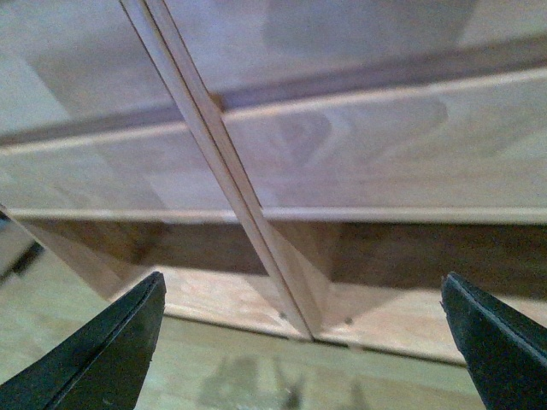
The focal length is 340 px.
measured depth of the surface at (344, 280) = 73.2 centimetres
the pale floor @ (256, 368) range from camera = 70.1 centimetres
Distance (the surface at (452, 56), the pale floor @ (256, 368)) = 65.8 centimetres
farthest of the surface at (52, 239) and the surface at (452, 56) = the surface at (52, 239)
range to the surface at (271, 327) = 71.1 centimetres
